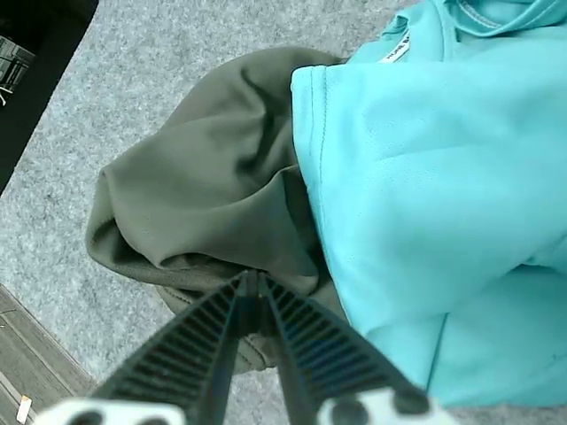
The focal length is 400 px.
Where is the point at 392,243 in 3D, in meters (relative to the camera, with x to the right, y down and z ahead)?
(0.050, 0.014, 0.183)

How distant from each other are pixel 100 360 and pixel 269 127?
0.650 feet

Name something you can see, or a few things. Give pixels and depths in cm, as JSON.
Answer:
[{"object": "white neck label", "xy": [398, 51], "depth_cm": 21.9}, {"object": "olive shirt", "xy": [204, 186], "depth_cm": 19.6}]

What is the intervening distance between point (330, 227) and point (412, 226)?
3.9 centimetres

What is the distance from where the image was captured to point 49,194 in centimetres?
31.6

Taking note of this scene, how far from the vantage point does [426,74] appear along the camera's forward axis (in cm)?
18.1

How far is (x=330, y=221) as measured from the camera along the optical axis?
19.6 centimetres

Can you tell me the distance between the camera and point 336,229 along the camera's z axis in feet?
0.636

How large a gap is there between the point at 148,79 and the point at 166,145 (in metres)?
0.120

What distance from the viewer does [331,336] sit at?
9.7 cm

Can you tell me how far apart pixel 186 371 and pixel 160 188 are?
0.374 feet

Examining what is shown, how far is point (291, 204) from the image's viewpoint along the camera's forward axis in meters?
0.209

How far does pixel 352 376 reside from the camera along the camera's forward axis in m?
0.084

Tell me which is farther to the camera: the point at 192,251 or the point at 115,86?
the point at 115,86

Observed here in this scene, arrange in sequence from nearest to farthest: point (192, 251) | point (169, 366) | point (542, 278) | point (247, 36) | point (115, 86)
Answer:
point (169, 366)
point (192, 251)
point (542, 278)
point (247, 36)
point (115, 86)

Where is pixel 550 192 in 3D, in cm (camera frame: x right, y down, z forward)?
(11.1, -0.9, 16.7)

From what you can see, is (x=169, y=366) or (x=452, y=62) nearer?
(x=169, y=366)

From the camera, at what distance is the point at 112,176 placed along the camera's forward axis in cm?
18.0
